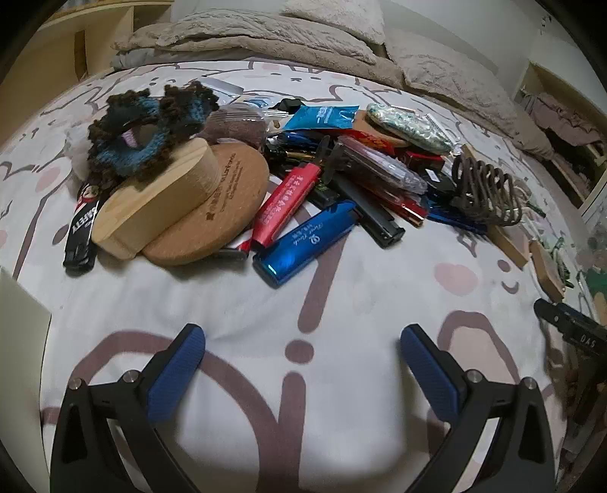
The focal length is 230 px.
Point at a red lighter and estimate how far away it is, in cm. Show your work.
Location: (286, 202)
Edge pixels: (272, 193), (295, 210)
Size in the image = sqrt((295 - 272)^2 + (210 - 193)^2) = 29 px
Real size ≈ 1.9 cm
Depth = focal length * real size / size in the image = 230 * 1.9 / 29 = 15.1 cm
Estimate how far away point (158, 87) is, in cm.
28.4
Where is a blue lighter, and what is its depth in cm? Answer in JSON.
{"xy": [305, 242], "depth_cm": 13.2}
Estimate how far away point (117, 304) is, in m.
0.09
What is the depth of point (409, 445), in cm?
7.8
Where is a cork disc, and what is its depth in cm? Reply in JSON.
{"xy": [220, 204], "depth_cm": 11.8}
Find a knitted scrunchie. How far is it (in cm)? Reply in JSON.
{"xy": [148, 121], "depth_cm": 9.8}
